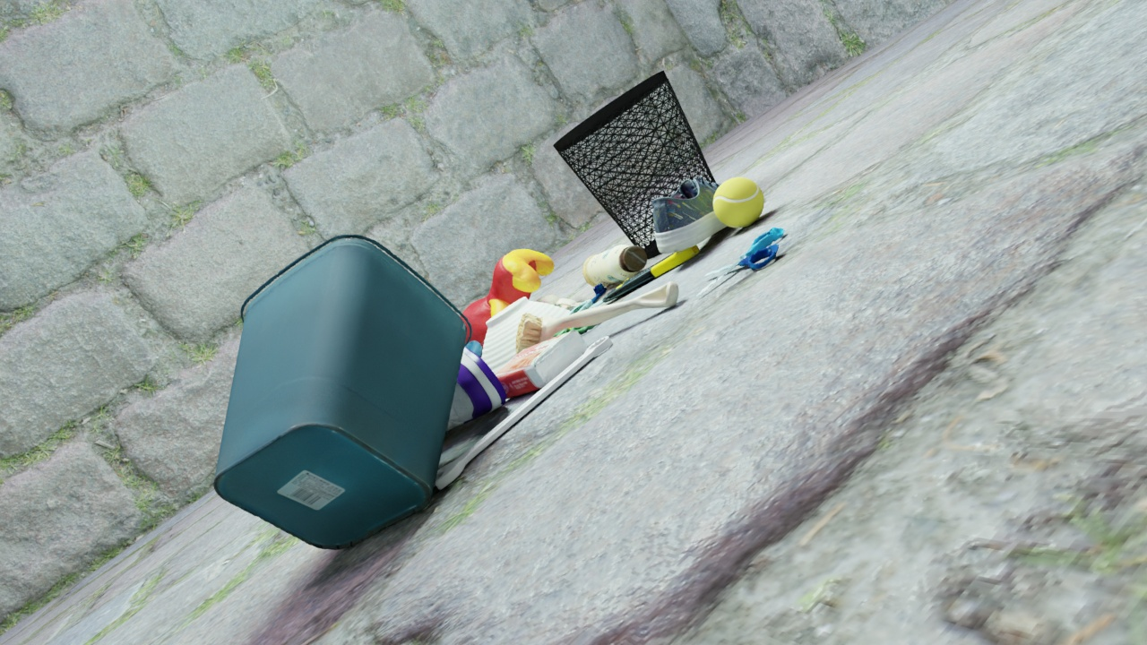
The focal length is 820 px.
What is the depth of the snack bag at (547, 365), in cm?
95.4
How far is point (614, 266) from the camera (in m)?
1.28
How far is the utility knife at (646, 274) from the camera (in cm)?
116.5
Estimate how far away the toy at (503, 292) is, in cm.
141.4
